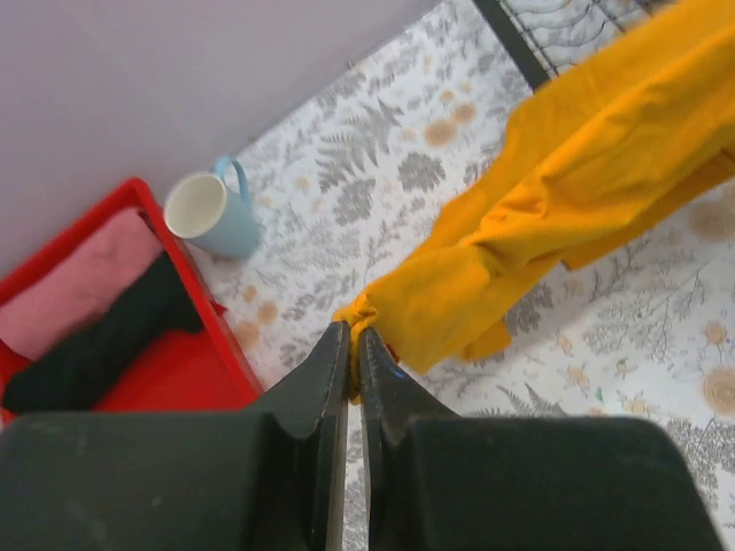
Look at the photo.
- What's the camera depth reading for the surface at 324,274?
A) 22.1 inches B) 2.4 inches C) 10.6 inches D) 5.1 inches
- A
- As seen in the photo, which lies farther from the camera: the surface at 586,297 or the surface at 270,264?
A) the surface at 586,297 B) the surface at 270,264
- B
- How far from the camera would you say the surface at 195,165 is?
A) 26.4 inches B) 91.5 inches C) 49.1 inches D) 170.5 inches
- A
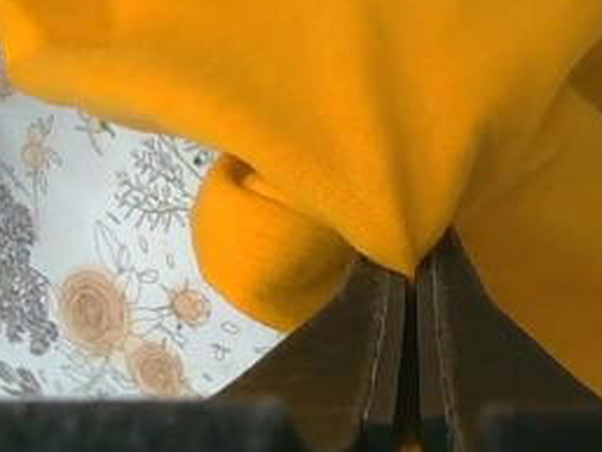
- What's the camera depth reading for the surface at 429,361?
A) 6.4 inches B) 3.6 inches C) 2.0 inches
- B
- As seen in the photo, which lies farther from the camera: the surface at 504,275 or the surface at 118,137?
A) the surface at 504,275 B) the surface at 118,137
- B
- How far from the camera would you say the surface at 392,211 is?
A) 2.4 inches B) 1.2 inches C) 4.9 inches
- C
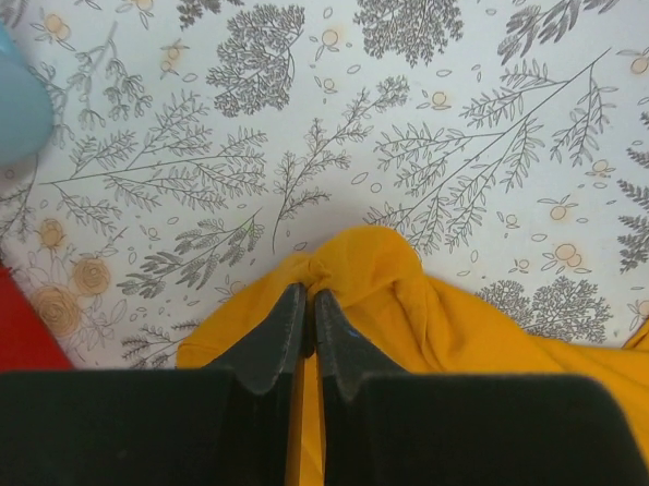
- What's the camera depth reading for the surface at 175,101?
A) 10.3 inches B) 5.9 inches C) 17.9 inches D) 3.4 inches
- A
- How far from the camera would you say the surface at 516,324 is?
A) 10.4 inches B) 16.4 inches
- A
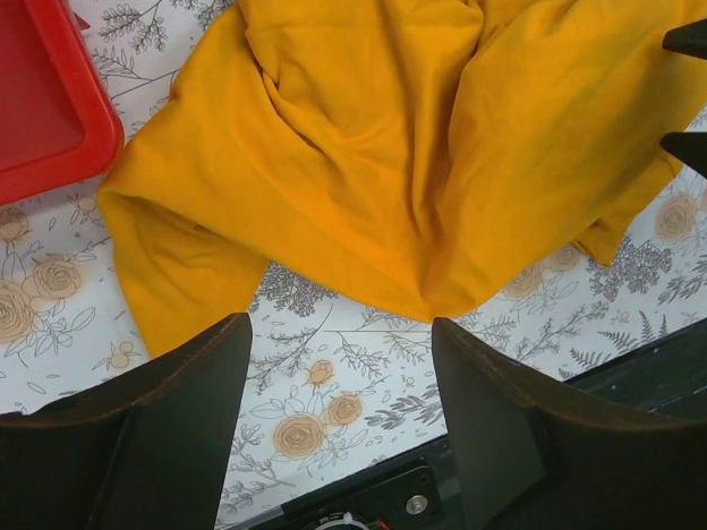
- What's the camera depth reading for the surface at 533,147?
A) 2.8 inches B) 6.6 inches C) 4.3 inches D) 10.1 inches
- D
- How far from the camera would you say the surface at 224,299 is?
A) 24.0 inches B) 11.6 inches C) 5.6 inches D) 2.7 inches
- B
